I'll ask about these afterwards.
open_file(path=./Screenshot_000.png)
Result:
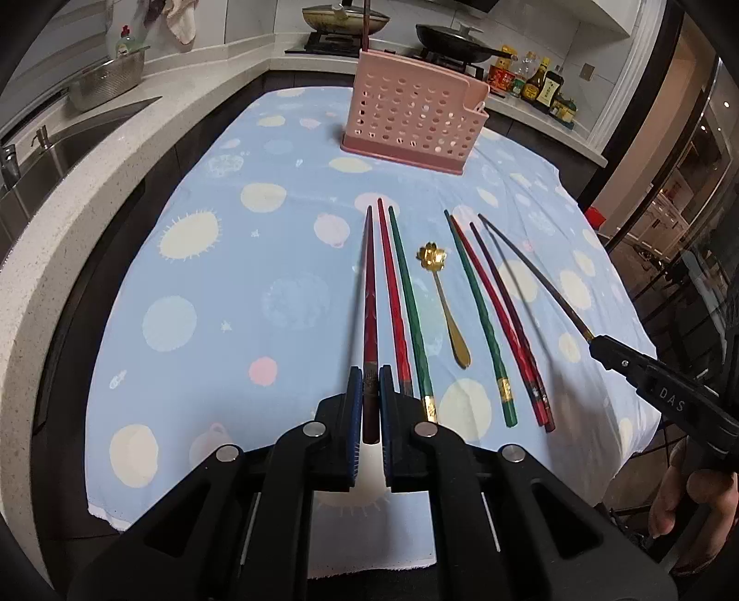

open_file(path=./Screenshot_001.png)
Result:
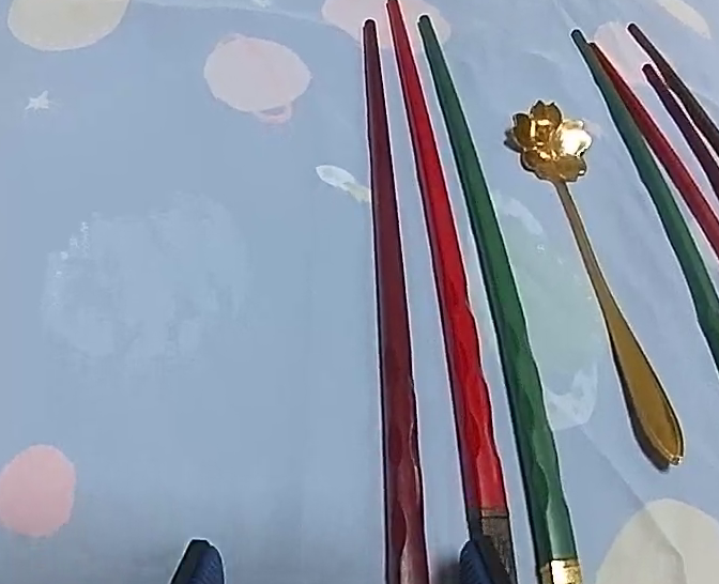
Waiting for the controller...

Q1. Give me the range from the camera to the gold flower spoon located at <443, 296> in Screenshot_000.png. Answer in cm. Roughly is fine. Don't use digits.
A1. Twenty-four centimetres

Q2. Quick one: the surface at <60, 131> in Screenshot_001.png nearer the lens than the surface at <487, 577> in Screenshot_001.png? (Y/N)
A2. N

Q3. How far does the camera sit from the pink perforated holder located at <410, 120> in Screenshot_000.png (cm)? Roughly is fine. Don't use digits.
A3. Thirty-one centimetres

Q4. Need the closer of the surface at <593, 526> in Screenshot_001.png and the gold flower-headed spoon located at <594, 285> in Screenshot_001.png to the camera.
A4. The surface at <593, 526> in Screenshot_001.png

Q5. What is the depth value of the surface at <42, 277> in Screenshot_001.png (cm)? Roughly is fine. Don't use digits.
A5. Fifteen centimetres

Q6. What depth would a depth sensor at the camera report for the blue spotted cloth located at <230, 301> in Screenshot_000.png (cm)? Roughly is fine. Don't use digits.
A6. Twenty centimetres

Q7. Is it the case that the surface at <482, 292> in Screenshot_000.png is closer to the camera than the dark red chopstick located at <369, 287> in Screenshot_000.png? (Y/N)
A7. N

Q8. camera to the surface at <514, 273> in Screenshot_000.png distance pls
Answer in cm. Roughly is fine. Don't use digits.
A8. Twenty-eight centimetres

